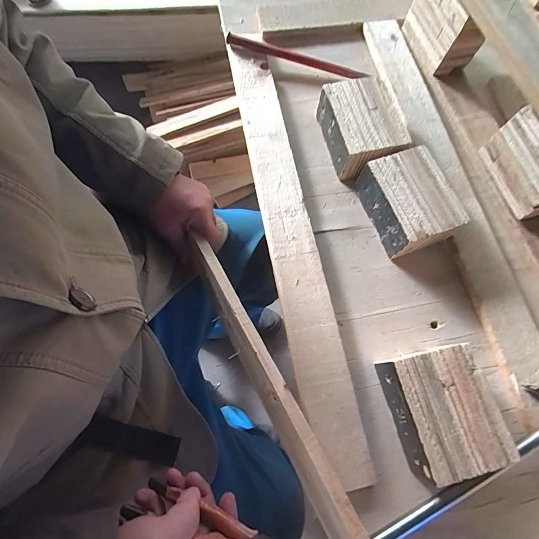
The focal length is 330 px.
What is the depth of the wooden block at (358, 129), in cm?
46.8
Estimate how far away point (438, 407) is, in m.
0.329
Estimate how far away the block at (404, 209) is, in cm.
43.7
